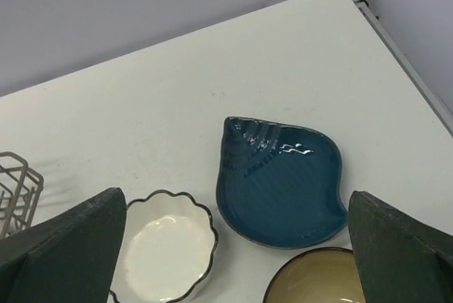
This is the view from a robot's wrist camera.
If the gripper's fingertips can travel only 200 millimeters, is the small lobed pale dish @ (171,238) within reach? Write 1 for yes and 0 for no.
0

Does the blue dish @ (280,163) have to be pushed rightward to align with the gripper, assuming the gripper remains in place? Write 1 for yes and 0 for no.
0

To reach the small lobed pale dish @ (171,238) in this image, which way should the blue dish @ (280,163) go vertically?
down

